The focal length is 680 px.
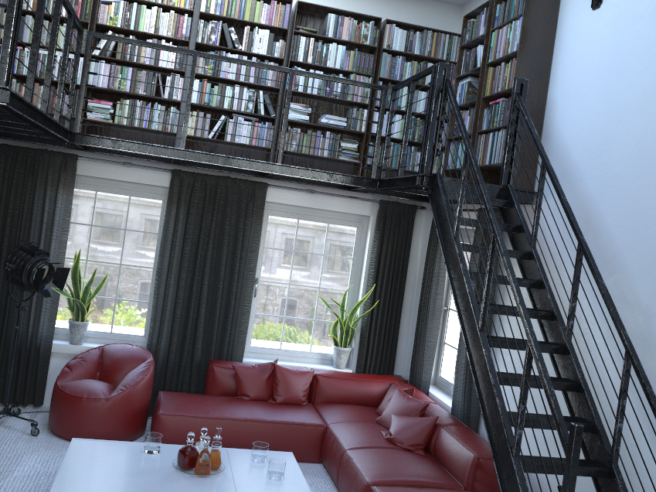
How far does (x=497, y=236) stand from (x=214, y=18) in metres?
3.86

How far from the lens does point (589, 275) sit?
4.47 m

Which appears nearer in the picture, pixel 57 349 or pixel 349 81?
pixel 349 81

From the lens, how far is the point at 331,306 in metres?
7.20

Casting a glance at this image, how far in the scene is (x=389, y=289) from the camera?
7.04 meters

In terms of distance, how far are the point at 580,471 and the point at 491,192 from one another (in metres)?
2.15

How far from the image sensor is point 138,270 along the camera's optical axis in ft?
22.1

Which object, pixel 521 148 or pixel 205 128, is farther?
pixel 205 128

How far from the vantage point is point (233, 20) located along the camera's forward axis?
6.41m

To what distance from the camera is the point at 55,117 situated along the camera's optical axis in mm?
4913

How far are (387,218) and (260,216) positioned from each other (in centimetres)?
130

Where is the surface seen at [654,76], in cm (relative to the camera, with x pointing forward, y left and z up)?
(407, -195, 101)

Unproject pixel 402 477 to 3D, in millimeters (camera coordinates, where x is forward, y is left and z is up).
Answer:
(4904, -528, -1631)

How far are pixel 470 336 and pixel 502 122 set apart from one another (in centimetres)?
204

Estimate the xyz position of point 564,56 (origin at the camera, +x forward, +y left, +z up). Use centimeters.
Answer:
(508, -176, 141)

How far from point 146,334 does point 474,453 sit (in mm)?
3418

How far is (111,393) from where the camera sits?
581 centimetres

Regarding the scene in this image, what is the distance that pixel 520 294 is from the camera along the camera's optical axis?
363 centimetres

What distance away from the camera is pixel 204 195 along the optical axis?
6.60m

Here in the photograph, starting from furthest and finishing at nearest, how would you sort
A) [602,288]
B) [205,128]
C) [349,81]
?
[205,128] → [349,81] → [602,288]

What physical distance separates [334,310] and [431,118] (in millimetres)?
2823

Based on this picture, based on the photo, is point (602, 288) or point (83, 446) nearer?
point (602, 288)

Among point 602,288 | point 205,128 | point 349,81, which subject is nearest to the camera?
point 602,288
